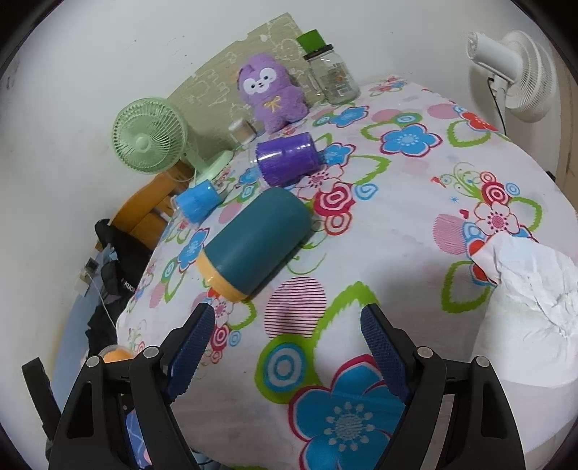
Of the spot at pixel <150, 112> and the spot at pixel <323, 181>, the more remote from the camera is the spot at pixel <150, 112>.
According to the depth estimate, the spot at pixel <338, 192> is 234 millimeters from the camera.
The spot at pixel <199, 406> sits 159 millimeters from the camera.
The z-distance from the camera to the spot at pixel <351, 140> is 288 millimeters.
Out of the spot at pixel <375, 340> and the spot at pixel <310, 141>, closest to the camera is the spot at pixel <375, 340>.
